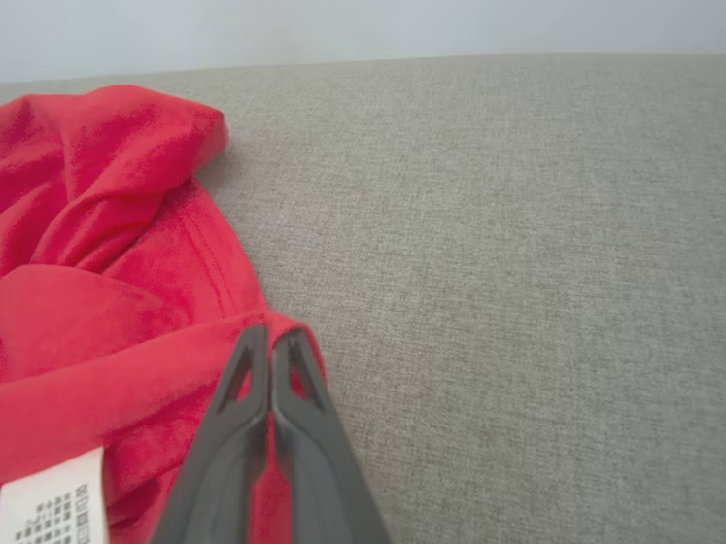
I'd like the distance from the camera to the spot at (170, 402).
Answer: about 12 cm
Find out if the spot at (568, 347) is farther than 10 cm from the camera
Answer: yes
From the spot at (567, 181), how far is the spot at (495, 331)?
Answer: about 9 cm
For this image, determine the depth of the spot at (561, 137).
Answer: about 24 cm
